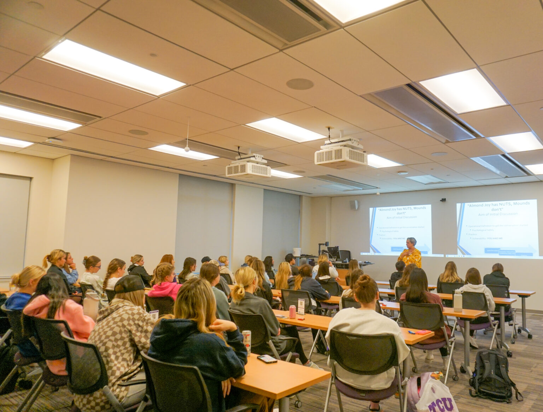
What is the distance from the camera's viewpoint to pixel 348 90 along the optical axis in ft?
13.6

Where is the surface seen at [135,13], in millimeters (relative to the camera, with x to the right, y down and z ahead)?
(-980, -1381, 2842)

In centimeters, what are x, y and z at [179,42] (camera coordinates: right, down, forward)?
(-75, -134, 324)

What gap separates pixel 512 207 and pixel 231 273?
286 inches

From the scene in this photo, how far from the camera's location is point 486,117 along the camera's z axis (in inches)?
194

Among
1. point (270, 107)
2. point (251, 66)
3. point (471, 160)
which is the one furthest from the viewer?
point (471, 160)

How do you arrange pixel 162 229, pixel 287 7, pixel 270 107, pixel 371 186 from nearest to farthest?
1. pixel 287 7
2. pixel 270 107
3. pixel 162 229
4. pixel 371 186

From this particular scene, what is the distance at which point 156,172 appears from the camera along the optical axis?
904 centimetres

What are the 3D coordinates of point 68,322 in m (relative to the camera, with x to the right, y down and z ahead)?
(-1.56, 0.90, 3.04)

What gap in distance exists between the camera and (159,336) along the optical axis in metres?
2.01

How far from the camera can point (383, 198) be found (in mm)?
12078

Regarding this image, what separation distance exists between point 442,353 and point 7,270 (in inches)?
301

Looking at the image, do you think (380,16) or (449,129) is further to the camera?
(449,129)

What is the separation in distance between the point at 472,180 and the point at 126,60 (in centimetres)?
868

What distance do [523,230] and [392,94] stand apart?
740cm

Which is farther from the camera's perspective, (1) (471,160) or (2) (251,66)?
(1) (471,160)

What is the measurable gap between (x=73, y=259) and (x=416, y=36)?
6868 millimetres

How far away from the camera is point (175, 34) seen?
3.10 metres

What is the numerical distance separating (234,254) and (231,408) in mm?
8659

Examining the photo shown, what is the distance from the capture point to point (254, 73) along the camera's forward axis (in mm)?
3773

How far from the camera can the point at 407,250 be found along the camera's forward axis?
904 centimetres

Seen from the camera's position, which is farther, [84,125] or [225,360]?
[84,125]

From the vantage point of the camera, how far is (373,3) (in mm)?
2715
